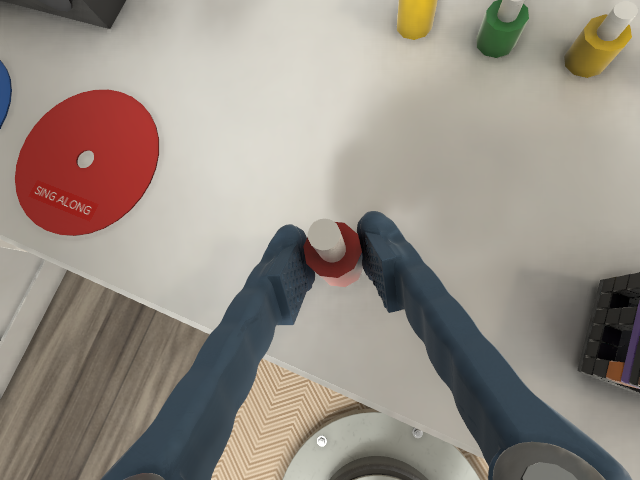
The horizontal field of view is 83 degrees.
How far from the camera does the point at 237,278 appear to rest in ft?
0.779

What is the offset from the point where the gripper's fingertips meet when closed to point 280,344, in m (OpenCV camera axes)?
(-0.032, 0.061, 0.047)

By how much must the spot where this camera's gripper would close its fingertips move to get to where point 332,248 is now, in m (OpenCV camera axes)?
(-0.003, -0.001, -0.045)

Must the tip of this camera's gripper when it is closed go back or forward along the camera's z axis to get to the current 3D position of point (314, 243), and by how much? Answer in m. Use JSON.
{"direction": "back", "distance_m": 0.045}

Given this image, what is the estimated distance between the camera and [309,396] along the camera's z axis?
100.5 centimetres

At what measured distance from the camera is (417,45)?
0.257m

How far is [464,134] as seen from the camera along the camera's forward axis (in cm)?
23.7

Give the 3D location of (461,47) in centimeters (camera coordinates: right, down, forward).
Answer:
(9.9, -13.4, 25.2)

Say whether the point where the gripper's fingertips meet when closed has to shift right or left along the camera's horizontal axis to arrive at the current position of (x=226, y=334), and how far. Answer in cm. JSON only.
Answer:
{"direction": "left", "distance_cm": 3.7}

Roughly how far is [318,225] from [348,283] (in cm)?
6.3

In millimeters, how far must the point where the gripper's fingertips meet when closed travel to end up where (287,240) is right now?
27

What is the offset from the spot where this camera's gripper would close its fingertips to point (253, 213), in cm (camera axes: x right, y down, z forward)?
(-5.3, -2.2, 7.0)

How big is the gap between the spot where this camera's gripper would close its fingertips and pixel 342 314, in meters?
0.062

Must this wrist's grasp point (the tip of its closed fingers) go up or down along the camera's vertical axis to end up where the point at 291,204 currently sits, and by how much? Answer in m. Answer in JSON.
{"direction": "up", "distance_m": 0.028}

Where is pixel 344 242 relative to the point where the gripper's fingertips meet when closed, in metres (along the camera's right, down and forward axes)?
(0.003, -0.003, -0.018)

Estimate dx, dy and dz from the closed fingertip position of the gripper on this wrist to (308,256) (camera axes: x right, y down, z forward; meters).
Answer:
(-0.013, 0.003, -0.017)

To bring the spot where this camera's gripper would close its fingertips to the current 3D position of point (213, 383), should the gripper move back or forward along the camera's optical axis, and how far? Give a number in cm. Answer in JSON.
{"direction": "back", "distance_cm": 7.7}

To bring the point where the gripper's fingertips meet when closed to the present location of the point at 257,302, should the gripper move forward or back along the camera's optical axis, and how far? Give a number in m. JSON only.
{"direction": "back", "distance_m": 0.047}

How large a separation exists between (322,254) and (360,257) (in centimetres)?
2.6
